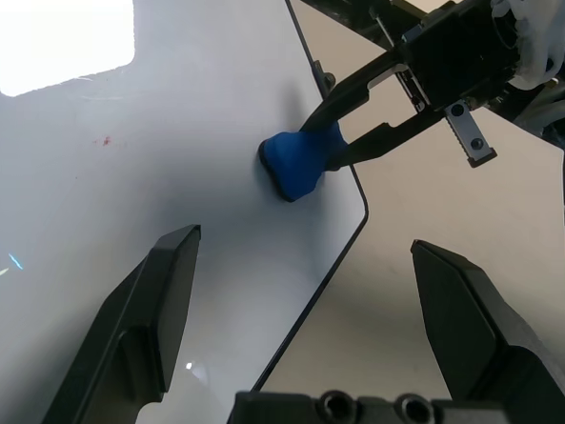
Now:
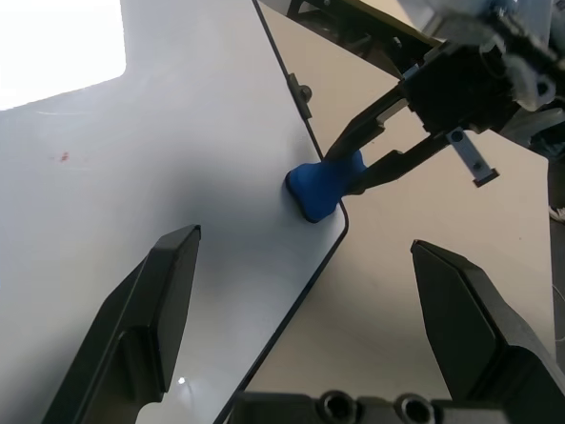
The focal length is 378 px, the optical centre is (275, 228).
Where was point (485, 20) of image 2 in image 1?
out of view
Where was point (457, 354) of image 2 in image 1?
on the gripper
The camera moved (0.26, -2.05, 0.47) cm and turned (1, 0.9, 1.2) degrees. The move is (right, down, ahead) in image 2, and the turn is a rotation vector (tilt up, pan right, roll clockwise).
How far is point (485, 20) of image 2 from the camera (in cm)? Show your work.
Match in image 1: out of view, so can't triangulate
Depth ≈ 16.1 cm
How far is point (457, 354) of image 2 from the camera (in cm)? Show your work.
Match in image 1: it moves with the camera, so can't triangulate
Depth ≈ 9.7 cm
